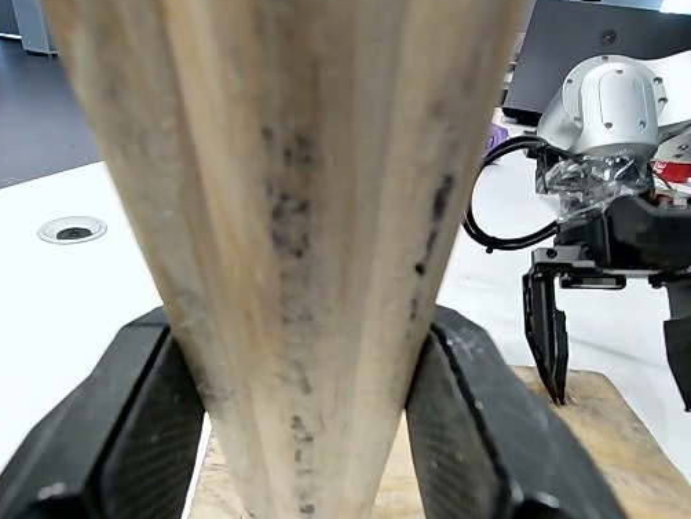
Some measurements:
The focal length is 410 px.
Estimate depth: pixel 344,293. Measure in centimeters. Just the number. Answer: 6.3
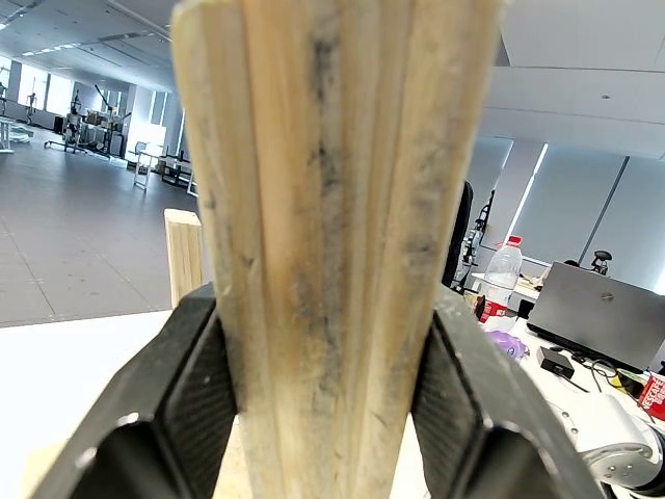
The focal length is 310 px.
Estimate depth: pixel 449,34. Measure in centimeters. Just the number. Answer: 5.6
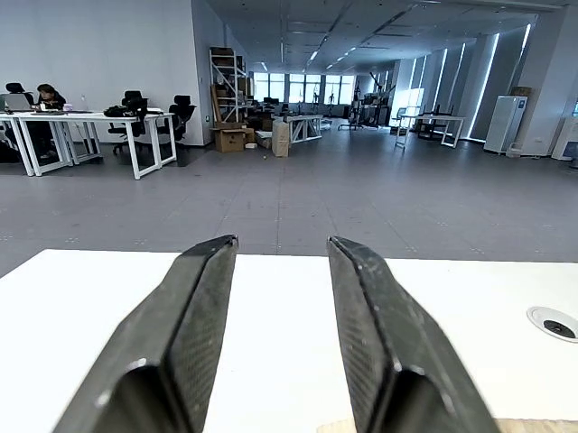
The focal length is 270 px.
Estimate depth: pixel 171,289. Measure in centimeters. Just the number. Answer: 6.4
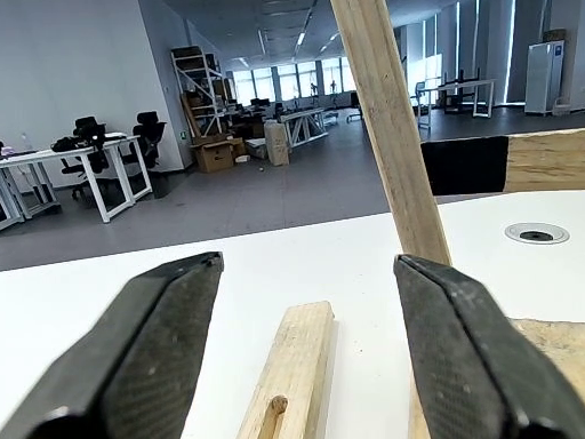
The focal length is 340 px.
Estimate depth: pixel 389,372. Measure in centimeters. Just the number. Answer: 21.9
